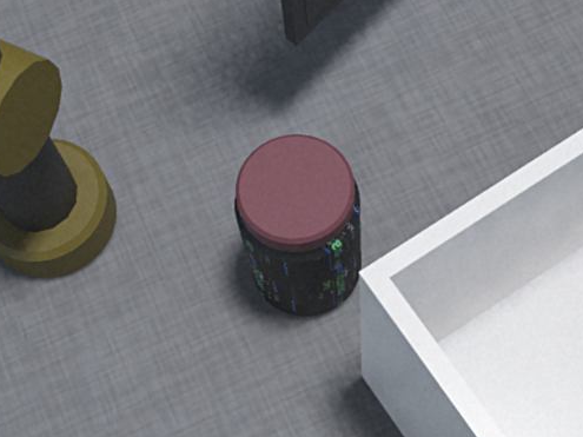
For this image, determine the depth of the jar near (299, 224). [centimetres] -> 54.4 cm
I want to know how far the point at (531, 153) is from the camera. [centimetres] -> 67.6 cm
Tell me the distance between the jar near (299, 224) and the point at (580, 209). [centimetres] -> 14.2 cm
How do the point at (478, 232) and the point at (198, 376) compare, which is closer to the camera? -> the point at (478, 232)
distance camera the point at (266, 192)
[centimetres] -> 55.2 cm
